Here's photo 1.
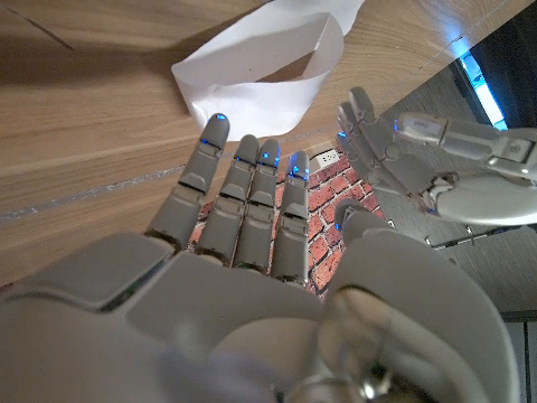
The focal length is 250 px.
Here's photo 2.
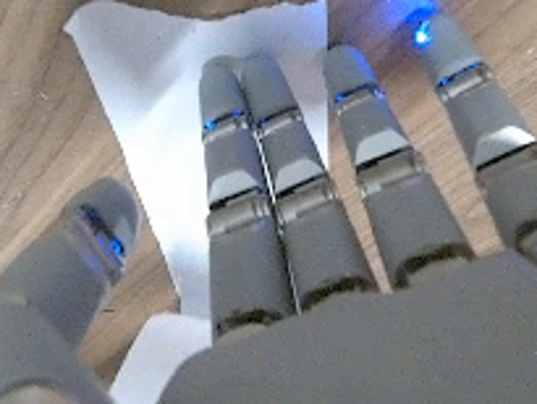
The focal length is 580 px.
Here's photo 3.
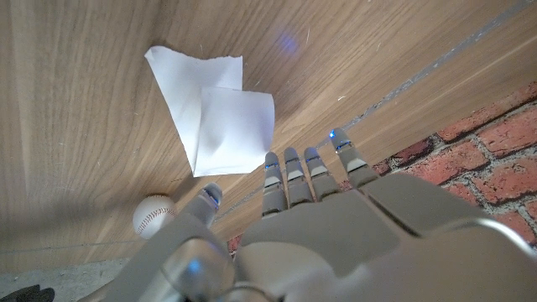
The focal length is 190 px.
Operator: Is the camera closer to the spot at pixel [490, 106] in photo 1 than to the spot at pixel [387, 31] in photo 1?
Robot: no
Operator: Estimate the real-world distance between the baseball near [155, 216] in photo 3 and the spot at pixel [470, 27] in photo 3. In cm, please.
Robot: 49.3 cm or so.
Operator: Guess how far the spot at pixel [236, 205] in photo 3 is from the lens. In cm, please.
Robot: Estimated at 49.6 cm.
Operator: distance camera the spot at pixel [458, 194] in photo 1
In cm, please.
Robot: Estimated at 17.9 cm.
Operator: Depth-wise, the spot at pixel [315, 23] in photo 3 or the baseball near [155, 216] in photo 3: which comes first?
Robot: The spot at pixel [315, 23] in photo 3, by the look of it.
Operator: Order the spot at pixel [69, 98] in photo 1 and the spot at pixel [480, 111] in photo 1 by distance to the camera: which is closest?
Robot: The spot at pixel [69, 98] in photo 1 is in front.
